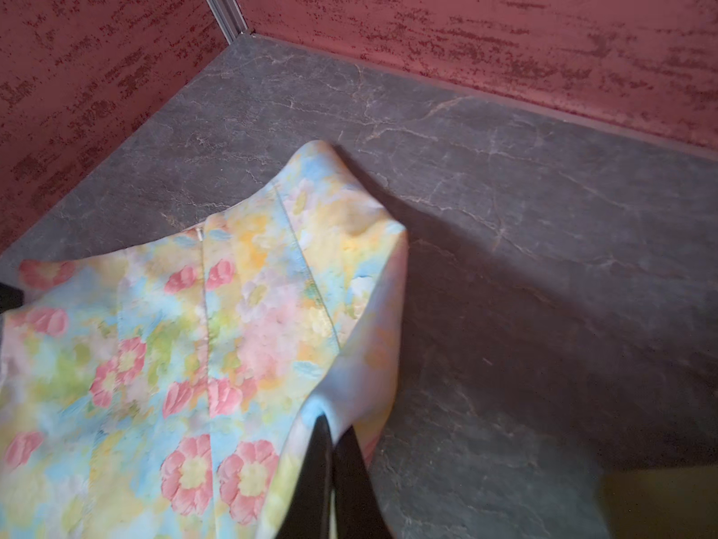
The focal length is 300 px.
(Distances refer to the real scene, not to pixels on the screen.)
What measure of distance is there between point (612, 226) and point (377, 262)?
17.2 cm

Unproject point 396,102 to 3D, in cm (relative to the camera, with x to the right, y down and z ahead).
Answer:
(4.1, -17.8, 34.6)

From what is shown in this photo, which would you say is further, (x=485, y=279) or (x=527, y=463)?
(x=485, y=279)

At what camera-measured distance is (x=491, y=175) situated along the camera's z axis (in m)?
0.280

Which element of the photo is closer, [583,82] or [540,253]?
[540,253]

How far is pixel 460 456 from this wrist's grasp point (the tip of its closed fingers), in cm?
14.0

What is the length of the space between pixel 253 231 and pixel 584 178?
29.1 cm

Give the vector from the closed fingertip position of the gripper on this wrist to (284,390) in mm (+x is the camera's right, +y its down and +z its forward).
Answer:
(-45, 36, 128)

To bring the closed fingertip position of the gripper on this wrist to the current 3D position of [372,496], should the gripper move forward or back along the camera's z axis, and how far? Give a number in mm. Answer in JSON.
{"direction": "back", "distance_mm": 29}

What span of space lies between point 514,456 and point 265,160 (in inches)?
13.65

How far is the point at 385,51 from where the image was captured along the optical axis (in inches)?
15.45

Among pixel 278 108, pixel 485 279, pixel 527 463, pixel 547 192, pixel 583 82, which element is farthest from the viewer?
pixel 278 108

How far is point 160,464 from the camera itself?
0.713ft

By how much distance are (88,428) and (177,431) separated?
0.098 m

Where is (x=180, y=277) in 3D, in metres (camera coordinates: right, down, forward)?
(-0.183, 0.007, 0.291)

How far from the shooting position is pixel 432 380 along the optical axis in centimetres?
21.9

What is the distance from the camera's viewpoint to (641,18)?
9.15 inches

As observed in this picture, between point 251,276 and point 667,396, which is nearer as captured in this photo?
point 667,396

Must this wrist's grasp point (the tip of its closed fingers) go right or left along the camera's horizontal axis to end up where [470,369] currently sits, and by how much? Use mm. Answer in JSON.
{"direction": "right", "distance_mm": 86}

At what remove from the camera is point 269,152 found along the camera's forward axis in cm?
36.0

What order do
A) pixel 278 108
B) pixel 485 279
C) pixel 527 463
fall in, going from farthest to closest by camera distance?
pixel 278 108
pixel 485 279
pixel 527 463

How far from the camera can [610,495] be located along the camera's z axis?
15.0cm

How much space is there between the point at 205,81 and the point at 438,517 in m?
0.597

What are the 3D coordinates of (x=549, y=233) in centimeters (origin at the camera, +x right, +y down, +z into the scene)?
(14.3, -2.6, 24.7)

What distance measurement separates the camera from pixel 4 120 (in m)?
0.377

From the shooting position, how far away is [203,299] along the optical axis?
27.5cm

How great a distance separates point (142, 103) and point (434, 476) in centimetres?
66.7
